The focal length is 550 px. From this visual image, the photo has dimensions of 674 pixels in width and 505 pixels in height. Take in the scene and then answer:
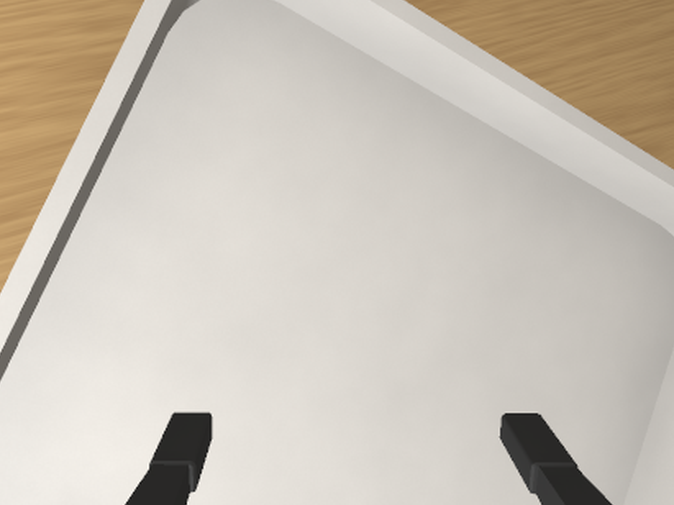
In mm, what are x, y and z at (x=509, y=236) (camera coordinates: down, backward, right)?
(-7, -252, 77)

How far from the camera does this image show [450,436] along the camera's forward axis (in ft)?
0.801

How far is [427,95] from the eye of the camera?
235 mm

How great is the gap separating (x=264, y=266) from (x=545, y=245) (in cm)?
13.2

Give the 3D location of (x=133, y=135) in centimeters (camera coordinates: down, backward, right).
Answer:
(-4.2, -19.5, -7.3)

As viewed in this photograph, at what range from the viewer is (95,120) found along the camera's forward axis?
15.8 centimetres

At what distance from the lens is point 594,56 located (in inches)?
10.59

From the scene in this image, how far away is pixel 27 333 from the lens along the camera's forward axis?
185 mm

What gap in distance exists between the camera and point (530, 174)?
0.835 ft

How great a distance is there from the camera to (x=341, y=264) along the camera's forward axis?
224 millimetres

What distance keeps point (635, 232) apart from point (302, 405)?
0.600 ft

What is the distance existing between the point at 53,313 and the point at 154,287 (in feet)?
0.114

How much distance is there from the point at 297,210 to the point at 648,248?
181 millimetres

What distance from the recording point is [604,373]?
272mm

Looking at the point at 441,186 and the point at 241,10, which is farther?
the point at 441,186
